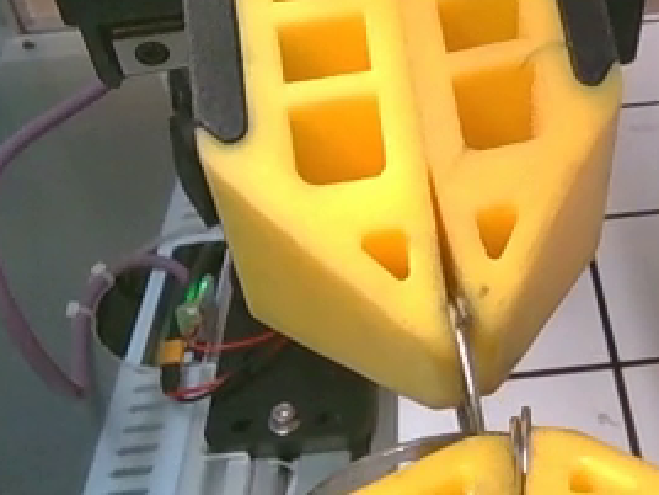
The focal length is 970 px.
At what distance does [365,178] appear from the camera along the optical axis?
0.122 meters

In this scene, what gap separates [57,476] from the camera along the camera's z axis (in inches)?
17.52

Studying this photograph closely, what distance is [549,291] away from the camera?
114 millimetres

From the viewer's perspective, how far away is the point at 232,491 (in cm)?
41.7

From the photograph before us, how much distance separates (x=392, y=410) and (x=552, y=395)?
70 mm

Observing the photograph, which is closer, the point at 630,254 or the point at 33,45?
the point at 630,254

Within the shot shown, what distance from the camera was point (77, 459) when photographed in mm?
450

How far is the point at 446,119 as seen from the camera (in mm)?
112

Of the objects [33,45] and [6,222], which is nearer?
[6,222]

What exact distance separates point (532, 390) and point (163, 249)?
220 mm

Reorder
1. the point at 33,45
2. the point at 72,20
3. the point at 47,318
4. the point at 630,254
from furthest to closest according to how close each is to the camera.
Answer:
the point at 33,45
the point at 47,318
the point at 630,254
the point at 72,20

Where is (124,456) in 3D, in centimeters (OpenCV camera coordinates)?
(-8.4, 8.7, 44.5)

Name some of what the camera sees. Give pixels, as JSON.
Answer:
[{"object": "keyring", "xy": [461, 333]}]

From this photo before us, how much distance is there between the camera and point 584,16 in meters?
0.115

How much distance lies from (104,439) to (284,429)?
82 millimetres

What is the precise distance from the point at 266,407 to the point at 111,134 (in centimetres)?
26.5

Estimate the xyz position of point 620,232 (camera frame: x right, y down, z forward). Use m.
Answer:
(0.151, -0.007, 0.490)

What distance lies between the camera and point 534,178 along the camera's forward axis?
0.360 feet
